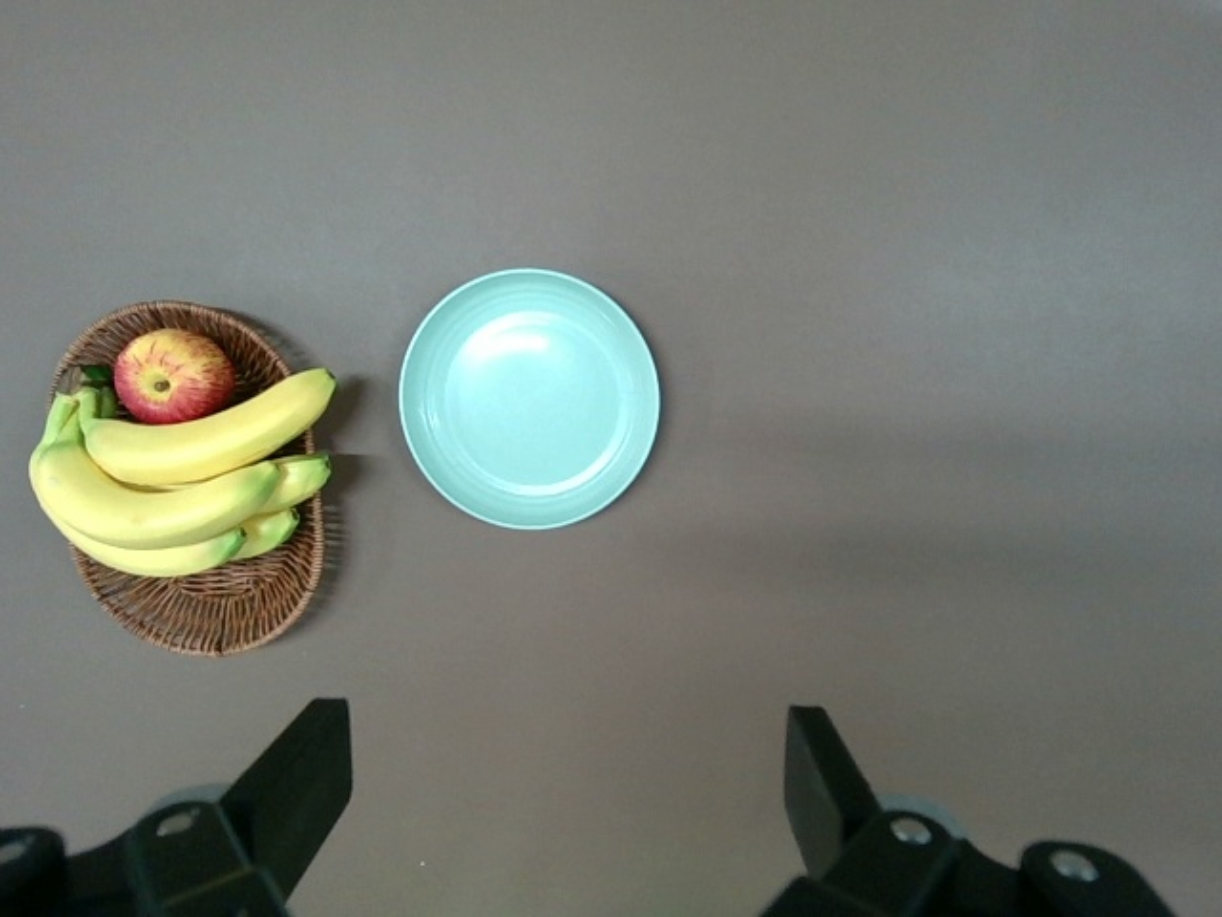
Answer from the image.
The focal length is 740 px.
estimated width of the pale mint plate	0.200 m
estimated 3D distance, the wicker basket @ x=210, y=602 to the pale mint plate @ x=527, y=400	0.313 m
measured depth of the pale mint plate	0.582 m
